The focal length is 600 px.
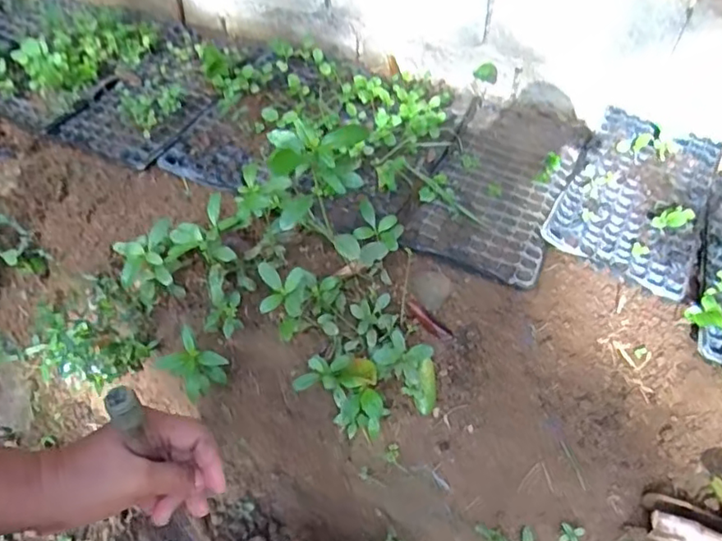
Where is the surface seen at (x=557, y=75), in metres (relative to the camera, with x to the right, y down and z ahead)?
(0.463, -0.461, 1.394)

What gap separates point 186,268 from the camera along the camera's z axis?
3.992 ft

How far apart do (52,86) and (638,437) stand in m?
1.48

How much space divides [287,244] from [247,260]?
0.09 meters

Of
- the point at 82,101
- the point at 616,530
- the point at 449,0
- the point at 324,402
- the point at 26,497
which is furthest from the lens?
the point at 82,101

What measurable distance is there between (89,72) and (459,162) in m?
0.95

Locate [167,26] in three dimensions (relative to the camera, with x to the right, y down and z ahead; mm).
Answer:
(-511, -644, 1590)

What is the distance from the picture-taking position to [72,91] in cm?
151.6

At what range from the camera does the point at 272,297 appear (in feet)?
3.21

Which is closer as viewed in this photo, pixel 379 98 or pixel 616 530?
pixel 616 530

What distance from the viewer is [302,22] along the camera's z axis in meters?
1.57

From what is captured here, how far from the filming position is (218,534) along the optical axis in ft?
3.73

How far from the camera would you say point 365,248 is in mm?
1028

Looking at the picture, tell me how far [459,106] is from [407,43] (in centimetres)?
23.2

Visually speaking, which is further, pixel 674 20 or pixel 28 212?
pixel 28 212

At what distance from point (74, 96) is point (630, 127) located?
1335 millimetres

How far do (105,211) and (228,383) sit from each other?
0.49 metres

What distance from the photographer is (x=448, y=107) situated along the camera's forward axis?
4.507 feet

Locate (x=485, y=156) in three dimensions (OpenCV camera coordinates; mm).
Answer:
(267, -245, 1281)

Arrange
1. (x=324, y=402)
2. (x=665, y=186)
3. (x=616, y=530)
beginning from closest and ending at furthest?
(x=616, y=530) → (x=324, y=402) → (x=665, y=186)

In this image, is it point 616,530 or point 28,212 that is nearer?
point 616,530

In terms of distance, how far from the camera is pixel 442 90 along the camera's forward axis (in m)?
1.46

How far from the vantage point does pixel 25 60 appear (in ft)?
4.92
